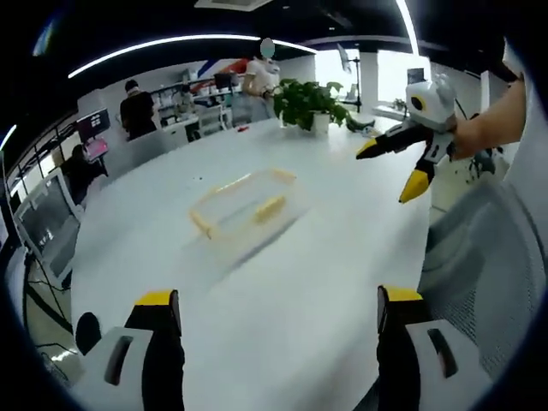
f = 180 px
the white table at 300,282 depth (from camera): 9.1 inches
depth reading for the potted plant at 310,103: 27.1 inches
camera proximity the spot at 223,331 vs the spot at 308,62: the spot at 223,331
